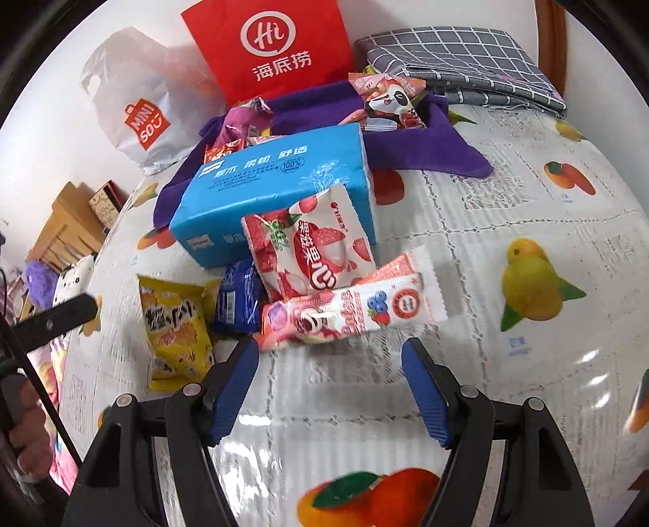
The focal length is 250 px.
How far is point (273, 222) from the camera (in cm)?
14.3
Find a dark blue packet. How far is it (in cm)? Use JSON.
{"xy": [239, 296], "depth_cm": 15.6}
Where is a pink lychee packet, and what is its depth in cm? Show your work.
Position in the image: (312, 247)
Edge pixels: (255, 265), (362, 228)
Apparent span = √((362 - 255)² + (265 - 228)²) = 113 px
True span ≈ 6.9 cm
Depth = focal length × true span / apparent span = 250 × 6.9 / 113 = 15.3 cm
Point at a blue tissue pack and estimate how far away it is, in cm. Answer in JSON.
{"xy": [280, 190], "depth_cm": 14.2}
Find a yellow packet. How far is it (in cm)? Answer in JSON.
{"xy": [177, 328], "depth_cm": 14.0}
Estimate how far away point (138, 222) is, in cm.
30.1
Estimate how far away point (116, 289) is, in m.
0.24
